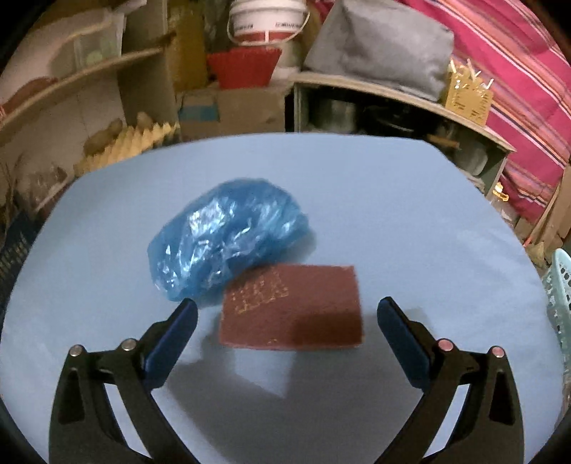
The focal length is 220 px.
1. Given the spot at (160, 165) and the spot at (226, 331), return the one farther from the camera.
A. the spot at (160, 165)
B. the spot at (226, 331)
A
2. Calculate the distance from the spot at (146, 138) to the spot at (317, 139).
A. 103 centimetres
B. 51 centimetres
B
3. Does the spot at (418, 209) or the spot at (317, 139) sit farther from the camera?
A. the spot at (317, 139)
B. the spot at (418, 209)
A
